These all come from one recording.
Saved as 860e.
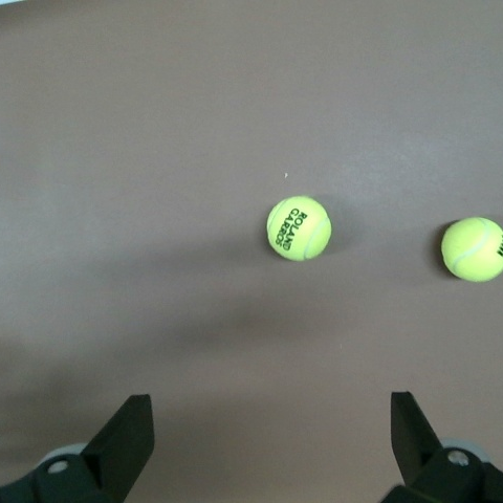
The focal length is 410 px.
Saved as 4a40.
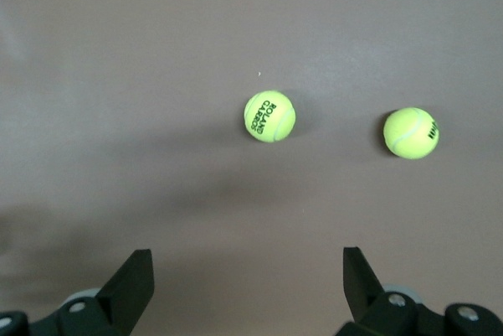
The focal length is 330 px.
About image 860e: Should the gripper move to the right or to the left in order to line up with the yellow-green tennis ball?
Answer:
right
